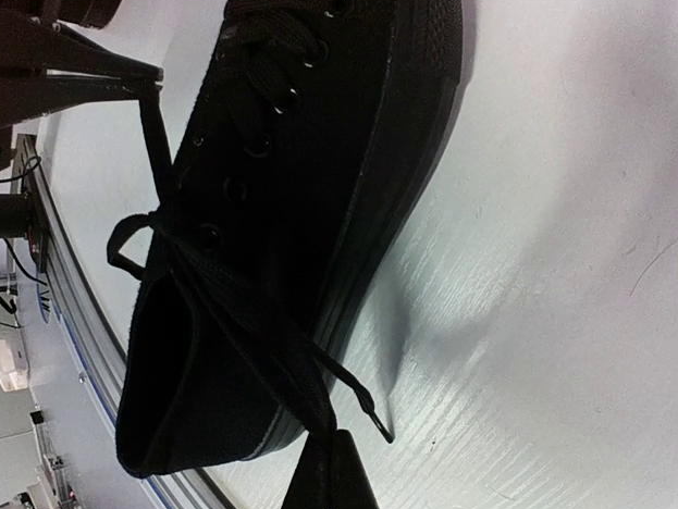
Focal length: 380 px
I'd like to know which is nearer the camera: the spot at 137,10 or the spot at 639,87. The spot at 639,87 sits closer.
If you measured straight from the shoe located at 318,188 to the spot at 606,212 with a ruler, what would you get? roughly 3.3 inches
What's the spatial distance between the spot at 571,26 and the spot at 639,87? It's about 1.1 inches.
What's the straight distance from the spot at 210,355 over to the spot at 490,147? That's roughly 4.3 inches.
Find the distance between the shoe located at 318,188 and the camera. I'd say 4.1 inches.
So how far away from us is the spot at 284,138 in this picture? Depth: 4.1 inches.
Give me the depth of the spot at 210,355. Approximately 4.3 inches.
